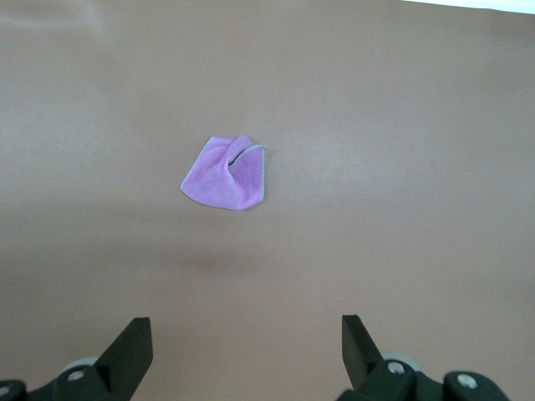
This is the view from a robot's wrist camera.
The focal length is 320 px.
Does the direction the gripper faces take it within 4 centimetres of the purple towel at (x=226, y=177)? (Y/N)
N
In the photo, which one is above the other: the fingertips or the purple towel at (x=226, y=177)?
In the photo, the purple towel at (x=226, y=177) is above the fingertips.
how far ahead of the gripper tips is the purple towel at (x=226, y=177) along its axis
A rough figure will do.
The forward offset of the purple towel at (x=226, y=177) from the gripper's fingertips along the tool axis is 41 centimetres.
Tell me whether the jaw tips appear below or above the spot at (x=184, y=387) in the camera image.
In the camera image, the jaw tips are above the spot at (x=184, y=387).
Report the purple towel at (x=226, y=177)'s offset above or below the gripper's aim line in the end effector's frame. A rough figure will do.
The up/down move of the end effector in its own frame that lines it up with the purple towel at (x=226, y=177) is 5 centimetres up.
